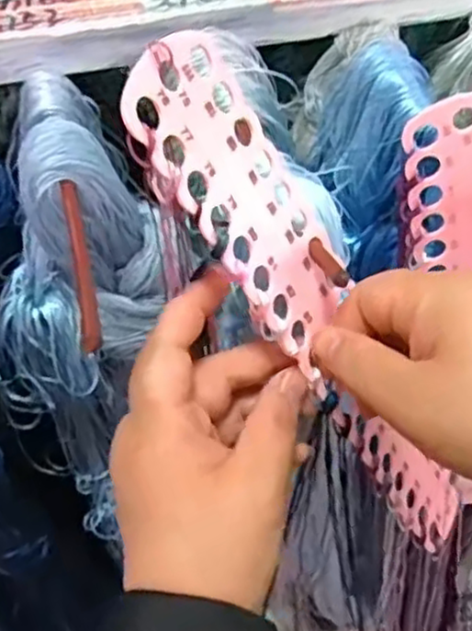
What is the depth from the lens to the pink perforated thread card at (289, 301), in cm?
32.2
